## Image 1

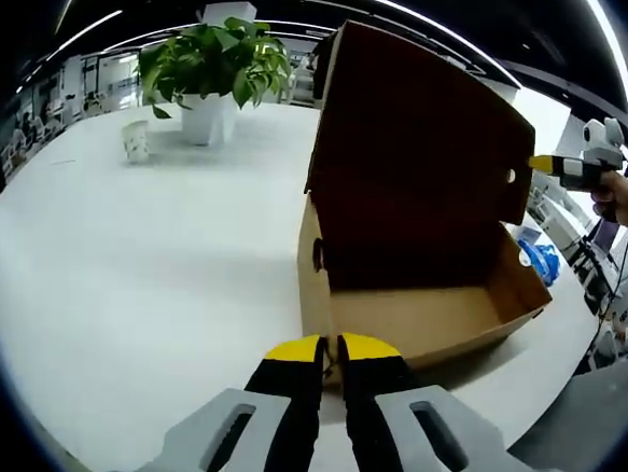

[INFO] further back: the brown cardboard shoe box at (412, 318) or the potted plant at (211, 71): The potted plant.
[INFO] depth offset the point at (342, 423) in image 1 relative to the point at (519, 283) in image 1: -7 cm.
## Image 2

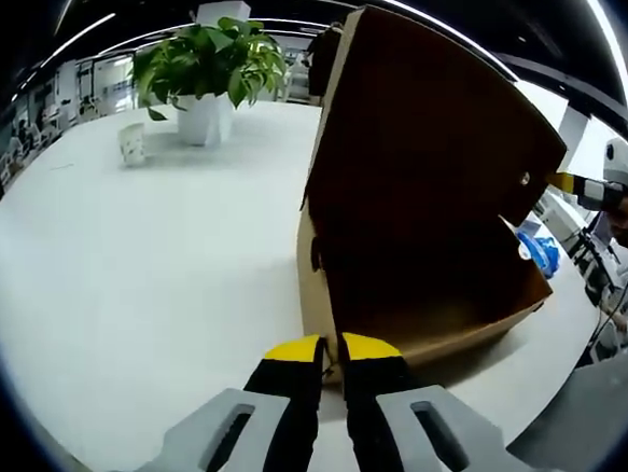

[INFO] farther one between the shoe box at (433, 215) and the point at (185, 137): The point at (185, 137).
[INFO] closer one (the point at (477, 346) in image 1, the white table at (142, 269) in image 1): The point at (477, 346) in image 1.
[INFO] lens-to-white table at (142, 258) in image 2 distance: 22 cm.
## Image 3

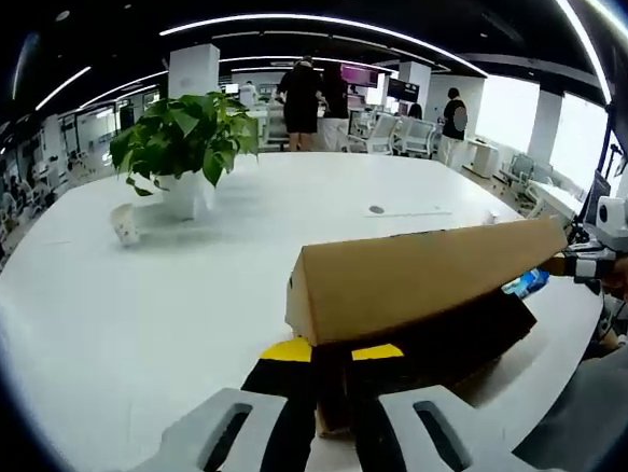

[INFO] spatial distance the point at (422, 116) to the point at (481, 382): 370 cm.
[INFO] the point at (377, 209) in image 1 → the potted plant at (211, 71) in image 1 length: 39 cm.
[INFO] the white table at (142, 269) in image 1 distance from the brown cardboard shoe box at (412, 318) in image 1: 31 cm.
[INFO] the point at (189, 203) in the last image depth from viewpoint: 48 cm.
